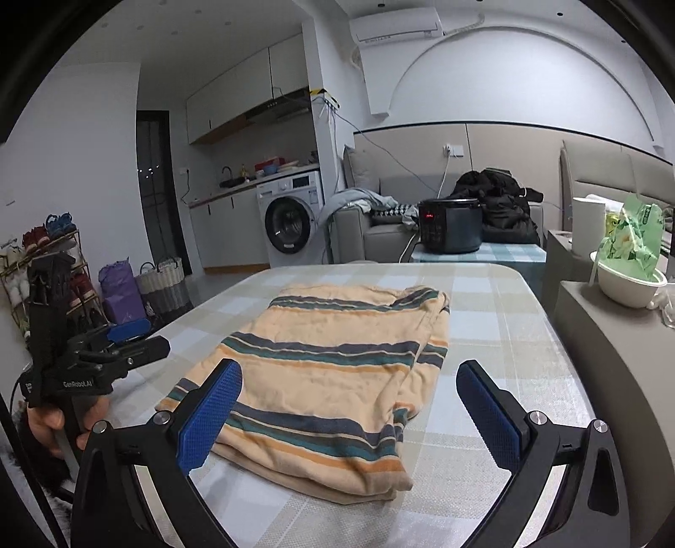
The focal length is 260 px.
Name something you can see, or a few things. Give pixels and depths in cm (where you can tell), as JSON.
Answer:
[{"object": "washing machine", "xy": [291, 223], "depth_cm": 220.0}, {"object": "rack", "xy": [52, 246]}, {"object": "dark cooker", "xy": [452, 225], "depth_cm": 96.3}, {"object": "white bowl", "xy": [629, 284]}]

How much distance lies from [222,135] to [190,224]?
125.5 cm

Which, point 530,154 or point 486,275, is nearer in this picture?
point 486,275

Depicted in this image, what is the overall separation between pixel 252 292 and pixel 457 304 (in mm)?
431

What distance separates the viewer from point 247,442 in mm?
169

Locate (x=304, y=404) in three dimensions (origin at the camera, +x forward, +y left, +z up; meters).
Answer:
(0.216, 0.040, -0.104)

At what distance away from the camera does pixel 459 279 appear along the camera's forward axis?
468 millimetres

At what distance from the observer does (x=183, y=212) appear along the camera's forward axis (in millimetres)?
2617

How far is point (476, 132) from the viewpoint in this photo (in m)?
1.99

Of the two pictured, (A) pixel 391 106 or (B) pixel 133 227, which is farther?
(A) pixel 391 106

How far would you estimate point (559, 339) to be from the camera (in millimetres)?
240

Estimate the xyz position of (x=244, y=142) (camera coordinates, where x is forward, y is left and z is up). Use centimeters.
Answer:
(263.4, 128.9, 183.8)

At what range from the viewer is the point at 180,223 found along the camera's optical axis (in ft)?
8.58

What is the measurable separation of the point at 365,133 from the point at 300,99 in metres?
0.80

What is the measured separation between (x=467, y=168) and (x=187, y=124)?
3.55 meters

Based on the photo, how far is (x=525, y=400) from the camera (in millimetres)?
176

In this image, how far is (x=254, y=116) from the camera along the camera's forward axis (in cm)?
232.1

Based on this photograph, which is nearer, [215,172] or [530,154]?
[530,154]
